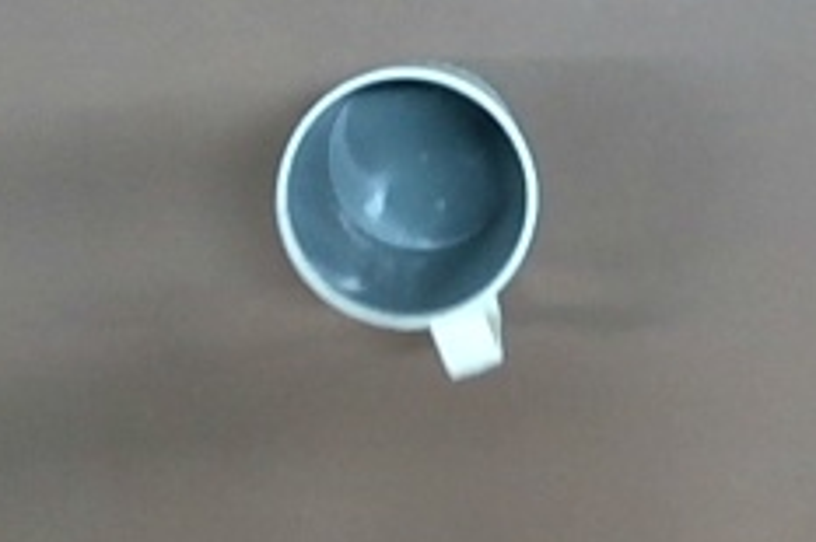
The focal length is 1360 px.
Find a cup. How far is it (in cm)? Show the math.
Pixel: (408, 173)
Opposite edges: (277, 178), (531, 242)
Size in pixels = √((531 − 277)² + (242 − 178)²) = 262 px
Real size ≈ 9.3 cm
Distance = focal length × real size ÷ size in pixels = 1360 × 9.3 ÷ 262 = 48.3 cm
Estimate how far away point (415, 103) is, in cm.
51.3
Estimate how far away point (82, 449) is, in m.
0.539
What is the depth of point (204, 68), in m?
0.514
